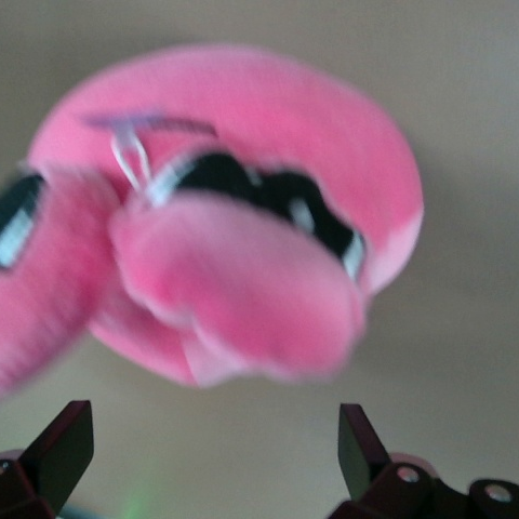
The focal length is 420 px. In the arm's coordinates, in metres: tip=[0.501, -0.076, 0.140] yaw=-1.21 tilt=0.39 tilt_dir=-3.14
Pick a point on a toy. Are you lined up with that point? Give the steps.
Toy: at (217, 216)
Spot straight below the gripper: (260, 251)
Error right in the picture ~ 0.010 m (as if seen from straight overhead; perspective puts the point's pixel left of the landing spot)
Error up in the picture ~ 0.099 m
Picture right, in the arm's axes = (cos(yaw), sin(yaw)) = (cos(-1.21), sin(-1.21)) = (0.353, -0.936)
Picture up, in the arm's axes = (-sin(yaw), cos(yaw)) = (0.936, 0.353)
Move = error right * picture right + error up * picture up = 0.010 * (0.353, -0.936) + 0.099 * (0.936, 0.353) = (0.096, 0.026) m
Goal = tip + move = (0.501, -0.076) + (0.096, 0.026) = (0.597, -0.050) m
Distance to move = sqrt(0.096**2 + 0.026**2) = 0.099 m
Lined up (within 0.02 m)? 0.099 >= 0.02, so no
